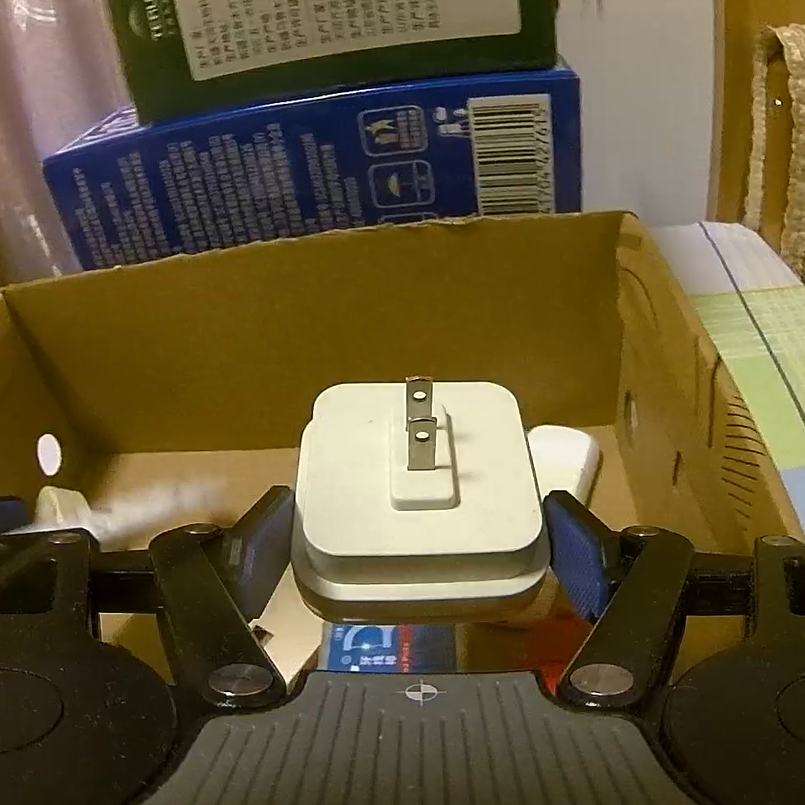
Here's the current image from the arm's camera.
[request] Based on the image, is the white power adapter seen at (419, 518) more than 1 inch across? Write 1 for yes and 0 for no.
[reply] 1
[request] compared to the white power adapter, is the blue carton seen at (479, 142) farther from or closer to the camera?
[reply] farther
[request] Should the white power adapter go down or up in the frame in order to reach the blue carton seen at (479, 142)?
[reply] up
